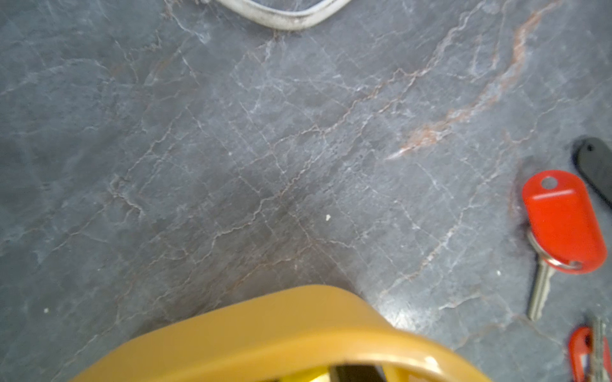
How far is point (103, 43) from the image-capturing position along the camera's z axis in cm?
10.3

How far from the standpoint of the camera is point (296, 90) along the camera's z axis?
10.9 centimetres

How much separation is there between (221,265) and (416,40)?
0.15 m

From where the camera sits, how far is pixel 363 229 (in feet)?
0.36

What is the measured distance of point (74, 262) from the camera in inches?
3.87

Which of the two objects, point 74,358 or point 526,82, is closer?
point 74,358

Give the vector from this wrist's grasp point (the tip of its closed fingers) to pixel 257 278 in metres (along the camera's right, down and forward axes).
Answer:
(-0.023, -0.011, 0.009)

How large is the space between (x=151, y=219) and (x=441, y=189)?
14.7cm

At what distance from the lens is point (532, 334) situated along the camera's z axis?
0.12 m

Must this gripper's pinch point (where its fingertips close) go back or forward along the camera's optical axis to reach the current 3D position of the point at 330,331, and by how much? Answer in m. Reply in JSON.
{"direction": "back", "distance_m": 0.046}

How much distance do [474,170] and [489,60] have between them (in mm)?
59

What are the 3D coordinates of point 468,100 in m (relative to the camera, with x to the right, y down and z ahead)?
(0.090, -0.047, 0.117)

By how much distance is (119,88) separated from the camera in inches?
4.04

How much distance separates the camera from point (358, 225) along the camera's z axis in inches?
4.32

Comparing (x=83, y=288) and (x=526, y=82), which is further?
(x=526, y=82)

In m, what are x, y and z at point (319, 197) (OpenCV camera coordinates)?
(0.008, 0.003, 0.109)

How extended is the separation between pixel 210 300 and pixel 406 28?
166 millimetres

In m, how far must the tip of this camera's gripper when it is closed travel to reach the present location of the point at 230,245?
0.04

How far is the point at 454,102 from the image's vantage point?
11.6 cm

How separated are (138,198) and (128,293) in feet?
0.14

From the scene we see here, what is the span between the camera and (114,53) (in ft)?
0.34

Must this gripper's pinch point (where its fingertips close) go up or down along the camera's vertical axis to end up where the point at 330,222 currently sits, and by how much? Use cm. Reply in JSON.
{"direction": "up", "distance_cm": 3.6}

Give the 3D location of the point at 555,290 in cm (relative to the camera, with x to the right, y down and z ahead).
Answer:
(13.8, 5.1, 11.7)
